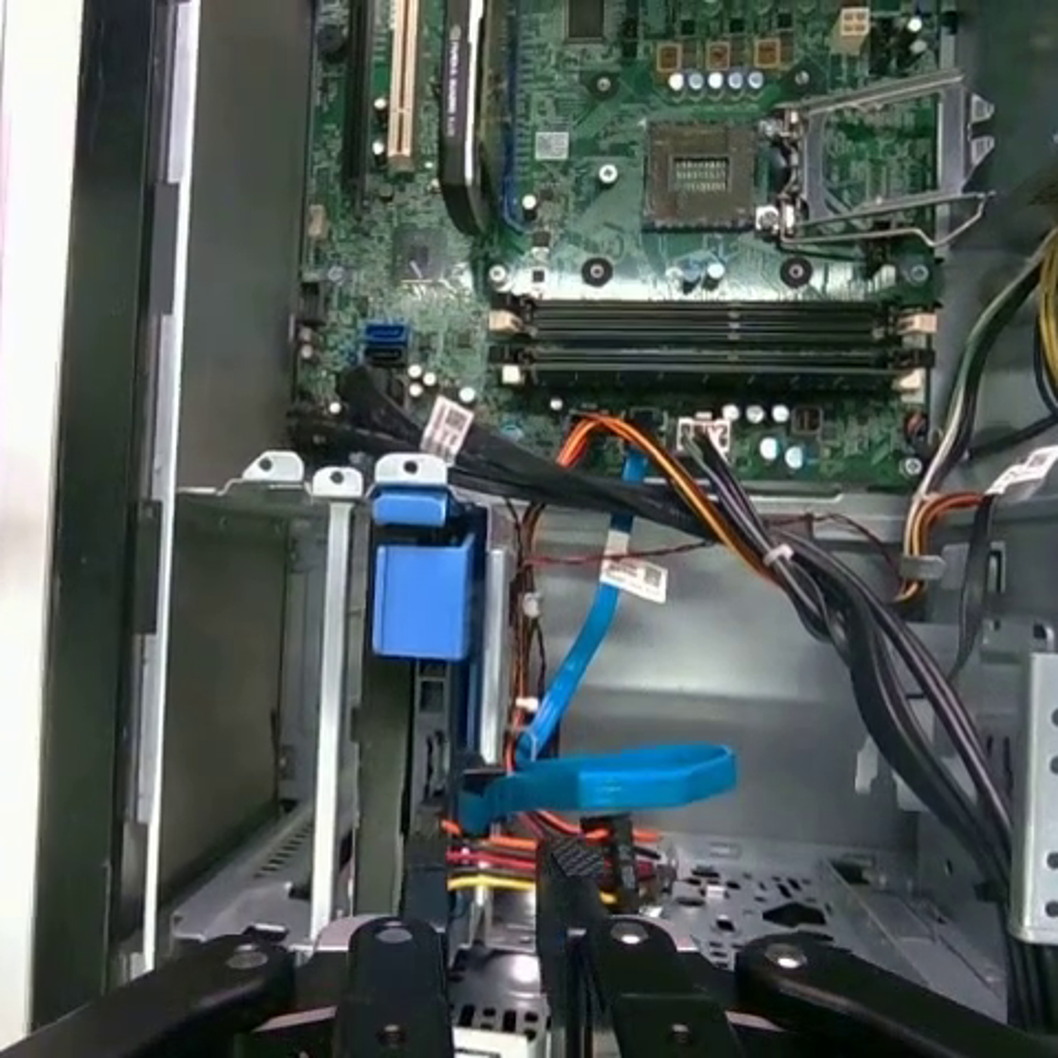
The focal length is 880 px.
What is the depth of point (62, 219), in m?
0.405
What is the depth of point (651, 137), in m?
0.342
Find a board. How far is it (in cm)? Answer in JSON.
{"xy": [589, 109], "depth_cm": 34.8}
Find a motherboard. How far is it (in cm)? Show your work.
Position in the image: (668, 214)
Opposite edges: (308, 203), (939, 248)
Span in the image = sqrt((939 - 308)**2 + (248 - 203)**2) = 633 px
Physical span ~ 24.7 cm
Depth = focal length * physical span / span in the image = 880 * 24.7 / 633 = 34.3 cm
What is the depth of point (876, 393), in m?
0.328
